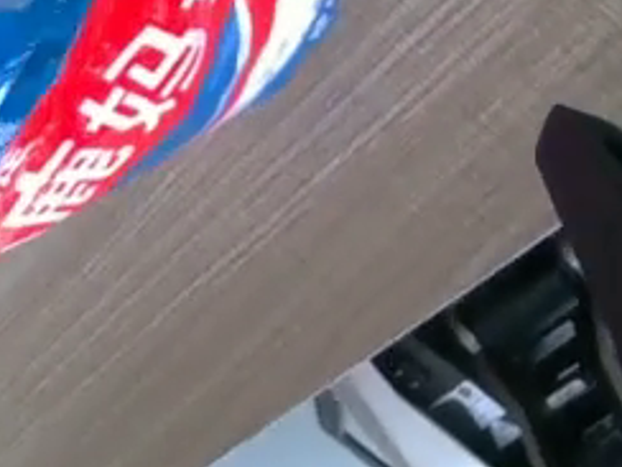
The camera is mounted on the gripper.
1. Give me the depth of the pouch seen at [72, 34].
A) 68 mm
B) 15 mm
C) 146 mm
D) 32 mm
C
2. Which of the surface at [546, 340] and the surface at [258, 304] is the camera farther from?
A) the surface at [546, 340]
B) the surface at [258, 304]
A
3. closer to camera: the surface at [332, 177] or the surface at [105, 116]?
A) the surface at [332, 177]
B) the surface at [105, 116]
B
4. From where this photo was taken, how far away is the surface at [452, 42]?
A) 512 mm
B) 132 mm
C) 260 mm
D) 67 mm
C
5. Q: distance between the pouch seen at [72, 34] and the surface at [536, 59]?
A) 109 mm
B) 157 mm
B
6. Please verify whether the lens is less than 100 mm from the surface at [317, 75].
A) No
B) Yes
A
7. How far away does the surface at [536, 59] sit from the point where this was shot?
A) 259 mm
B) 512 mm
A
